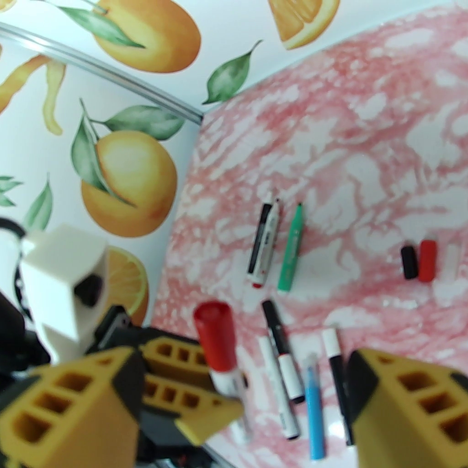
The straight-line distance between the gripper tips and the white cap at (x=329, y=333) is 23.6 cm.
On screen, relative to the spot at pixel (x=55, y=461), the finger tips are higher.
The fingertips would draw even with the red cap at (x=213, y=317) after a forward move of 3.6 cm.
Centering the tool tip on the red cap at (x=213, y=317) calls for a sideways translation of 1.6 cm to the left.
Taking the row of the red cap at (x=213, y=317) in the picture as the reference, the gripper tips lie below it.
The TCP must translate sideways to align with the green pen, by 5.4 cm to the right.
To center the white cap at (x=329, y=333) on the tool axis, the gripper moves 8.6 cm to the right and 15.8 cm down.
